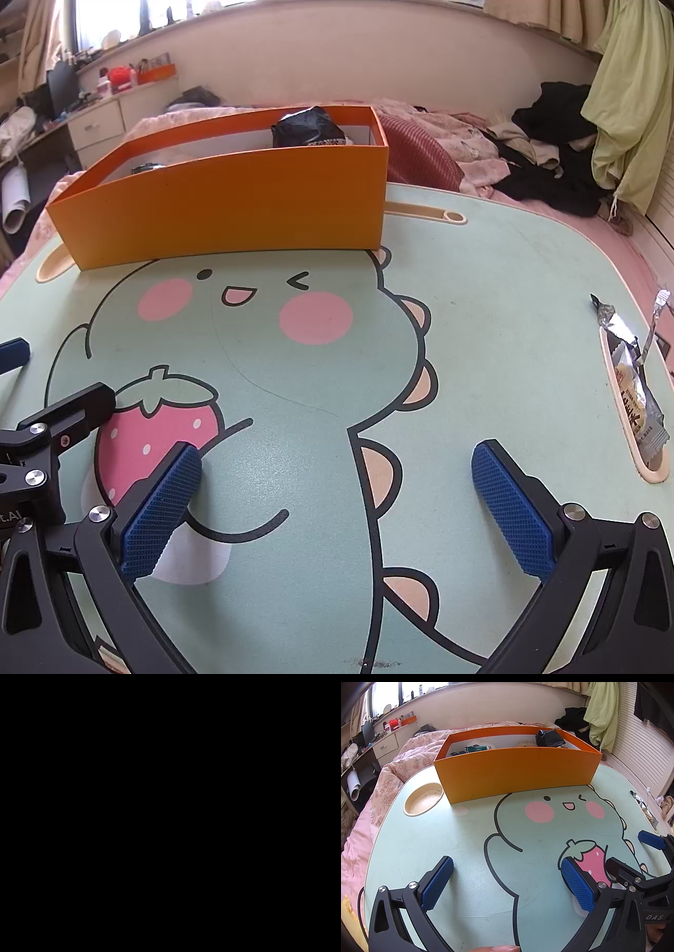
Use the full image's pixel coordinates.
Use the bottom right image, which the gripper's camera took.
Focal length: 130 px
**Question:** Depth reading at the mint cartoon-printed table located at (445, 837)?
**Answer:** approximately 13 centimetres

**Question:** Is the black bag located at (549, 737) or is the point at (419, 763) the farther one from the camera?
**Answer:** the point at (419, 763)

**Question:** What is the Euclidean distance between the point at (477, 909) and the black bag located at (549, 737)?
**Answer:** approximately 26 centimetres

**Question:** The point at (486, 851) is how far from the camera?
**Answer:** approximately 12 centimetres

